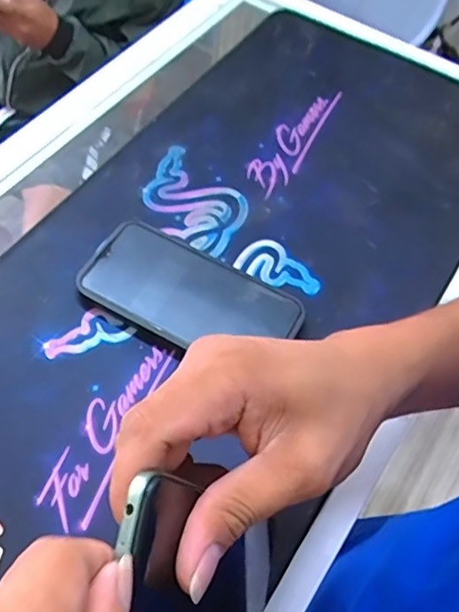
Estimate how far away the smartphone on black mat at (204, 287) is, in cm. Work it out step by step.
Endpoints: (103, 241), (295, 337)
Real size ≈ 16.1 cm
Apparent size = √((295 − 103)² + (337 − 241)²) = 215 px
Focal length ≈ 550 px
Depth = focal length × real size / apparent size = 550 × 16.1 / 215 = 41.2 cm
